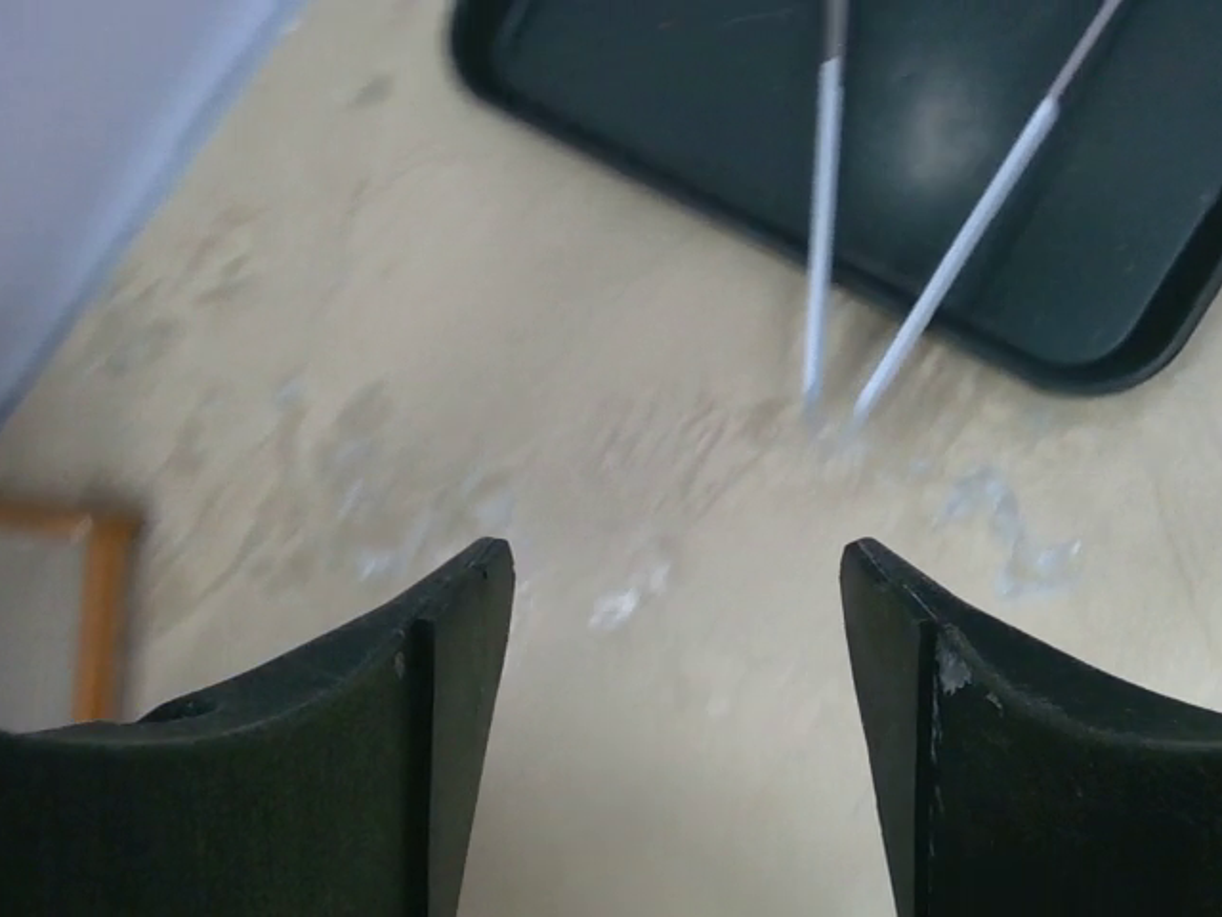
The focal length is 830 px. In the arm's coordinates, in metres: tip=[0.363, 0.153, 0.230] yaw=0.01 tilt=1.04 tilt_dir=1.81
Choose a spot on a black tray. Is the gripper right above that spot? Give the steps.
Black tray: at (667, 81)
Going straight down, the gripper lands at: (865, 552)
Gap right in the image: about -0.078 m
Gap up in the image: about 0.211 m
Image right, in the arm's axes = (cos(yaw), sin(yaw)) = (cos(0.01), sin(0.01)) = (1.000, 0.010)
Image up, in the arm's axes = (-sin(yaw), cos(yaw)) = (-0.010, 1.000)
Move = gap right * image right + gap up * image up = -0.078 * (1.000, 0.010) + 0.211 * (-0.010, 1.000) = (-0.080, 0.210) m
Goal = tip + move = (0.363, 0.153) + (-0.080, 0.210) = (0.283, 0.363) m
Distance to move = sqrt((-0.080)^2 + 0.210^2) = 0.225 m
Lined up (within 0.02 m)? 0.225 >= 0.02, so no
